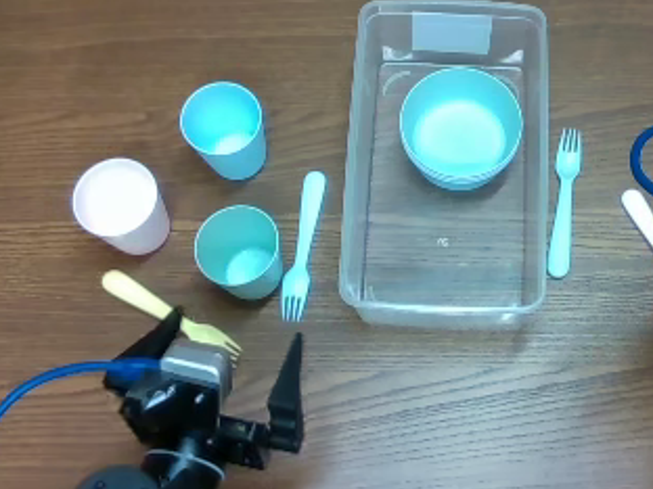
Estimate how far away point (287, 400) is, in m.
0.682
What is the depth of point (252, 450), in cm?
68.7
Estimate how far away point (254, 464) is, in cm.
71.6
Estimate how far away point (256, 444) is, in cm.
67.5
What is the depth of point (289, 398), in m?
0.684
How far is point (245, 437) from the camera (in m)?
0.667
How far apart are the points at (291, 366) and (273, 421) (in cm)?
4.2
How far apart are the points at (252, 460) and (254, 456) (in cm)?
1.2
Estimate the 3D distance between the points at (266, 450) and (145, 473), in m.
0.137
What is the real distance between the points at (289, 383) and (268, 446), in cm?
6.1
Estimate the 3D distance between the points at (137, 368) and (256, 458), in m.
0.109
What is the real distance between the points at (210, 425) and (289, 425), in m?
0.057
